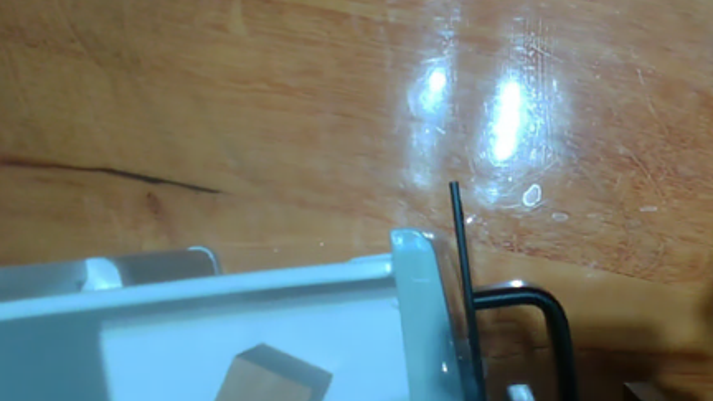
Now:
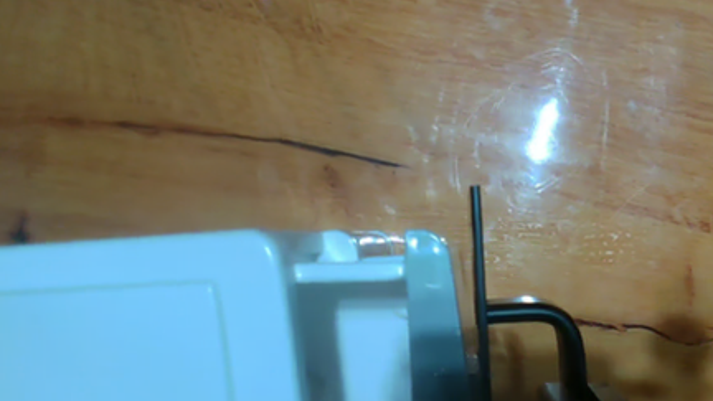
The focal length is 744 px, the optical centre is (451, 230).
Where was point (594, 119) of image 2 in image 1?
[402, 144]
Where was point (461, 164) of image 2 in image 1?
[278, 188]
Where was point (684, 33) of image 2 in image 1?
[485, 60]
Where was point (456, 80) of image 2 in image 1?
[270, 108]
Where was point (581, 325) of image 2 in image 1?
hidden
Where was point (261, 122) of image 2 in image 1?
[86, 153]
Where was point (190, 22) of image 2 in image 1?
[16, 58]
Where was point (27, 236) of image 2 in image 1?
out of view
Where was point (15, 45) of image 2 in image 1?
out of view
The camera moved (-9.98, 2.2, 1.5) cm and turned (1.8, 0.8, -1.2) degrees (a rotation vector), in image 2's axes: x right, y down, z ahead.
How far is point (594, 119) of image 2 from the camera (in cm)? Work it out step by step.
Same point in image 1: (402, 144)
Lens distortion: small
Corrected for the turn = (402, 144) rotated by (-1.8, -0.8, 1.2) degrees = (393, 166)
Disparity in x = 393 − 594 = -201 px
Pixels from centre = 393 − 451 = -58 px
Depth = (focal length × move right − pixels from centre × move ahead) ÷ disparity = (744 × (-9.98) − (-58) × 1.5) ÷ (-201) = (-7425.12 − (-87)) ÷ (-201) = -7338.12 ÷ (-201) = 36.5 cm
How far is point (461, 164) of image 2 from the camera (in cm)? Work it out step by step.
Same point in image 1: (278, 188)
Lens distortion: small
Corrected for the turn = (278, 188) rotated by (-1.8, -0.8, 1.2) degrees = (268, 208)
Disparity in x = 268 − 461 = -193 px
Pixels from centre = 268 − 451 = -183 px
Depth = (focal length × move right − pixels from centre × move ahead) ÷ disparity = (744 × (-9.98) − (-183) × 1.5) ÷ (-193) = (-7425.12 − (-274.5)) ÷ (-193) = -7150.62 ÷ (-193) = 37.0 cm
